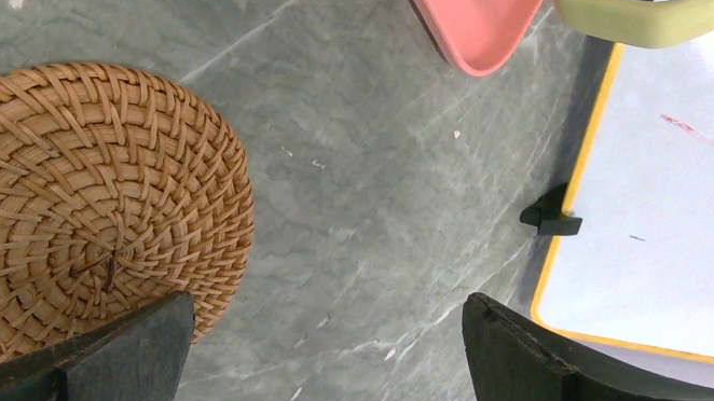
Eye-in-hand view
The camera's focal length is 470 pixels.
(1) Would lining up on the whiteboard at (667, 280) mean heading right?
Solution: yes
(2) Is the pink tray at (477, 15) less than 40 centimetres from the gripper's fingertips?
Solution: yes
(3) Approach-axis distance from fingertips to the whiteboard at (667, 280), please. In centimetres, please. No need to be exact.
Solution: 12
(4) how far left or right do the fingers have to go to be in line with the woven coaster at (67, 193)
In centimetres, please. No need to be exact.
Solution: left: 6
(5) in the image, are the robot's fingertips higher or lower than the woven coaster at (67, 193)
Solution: lower
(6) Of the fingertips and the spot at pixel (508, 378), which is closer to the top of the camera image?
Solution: the fingertips
